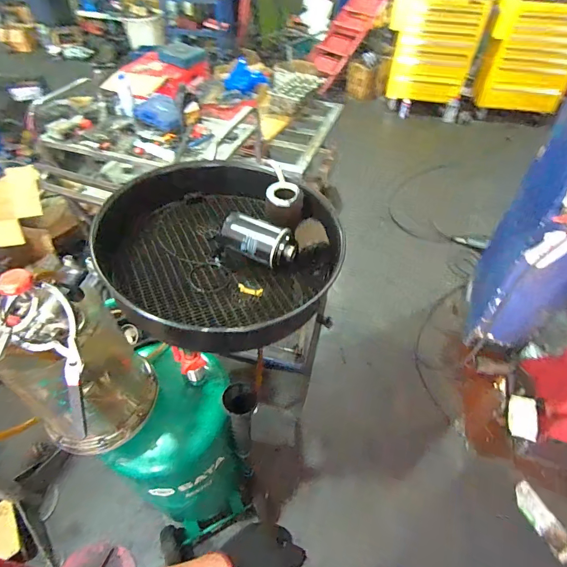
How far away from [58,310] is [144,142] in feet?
4.002

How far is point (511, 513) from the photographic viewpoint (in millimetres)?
1479

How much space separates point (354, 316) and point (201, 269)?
58.41 inches

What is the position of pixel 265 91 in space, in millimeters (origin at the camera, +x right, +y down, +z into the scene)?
(-122, -1291, 2476)

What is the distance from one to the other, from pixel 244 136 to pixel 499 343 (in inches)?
64.71

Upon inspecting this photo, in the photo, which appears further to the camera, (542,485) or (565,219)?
(542,485)

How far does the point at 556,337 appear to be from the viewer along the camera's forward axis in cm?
199.3

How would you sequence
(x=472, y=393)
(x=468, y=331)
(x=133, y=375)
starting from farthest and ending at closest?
1. (x=468, y=331)
2. (x=472, y=393)
3. (x=133, y=375)

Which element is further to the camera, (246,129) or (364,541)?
(246,129)

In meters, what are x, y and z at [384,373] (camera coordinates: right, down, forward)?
(0.511, 0.457, 1.864)

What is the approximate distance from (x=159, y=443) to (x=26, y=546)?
3.247 ft

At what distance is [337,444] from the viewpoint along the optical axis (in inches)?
64.29

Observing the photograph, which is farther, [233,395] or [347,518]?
[347,518]

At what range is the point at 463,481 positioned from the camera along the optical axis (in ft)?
5.192

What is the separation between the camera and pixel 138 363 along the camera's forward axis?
0.865 metres

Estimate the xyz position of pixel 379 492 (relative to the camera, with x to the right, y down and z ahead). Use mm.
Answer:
(411, 899, 1584)

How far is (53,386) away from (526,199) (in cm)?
179.7

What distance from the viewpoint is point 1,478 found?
1.476 meters

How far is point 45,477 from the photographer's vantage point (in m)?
1.514

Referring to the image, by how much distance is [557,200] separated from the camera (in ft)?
4.308

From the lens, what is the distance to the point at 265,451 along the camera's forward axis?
63.33 inches

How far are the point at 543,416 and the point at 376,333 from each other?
0.806 metres

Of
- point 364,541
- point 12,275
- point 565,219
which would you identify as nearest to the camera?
point 12,275
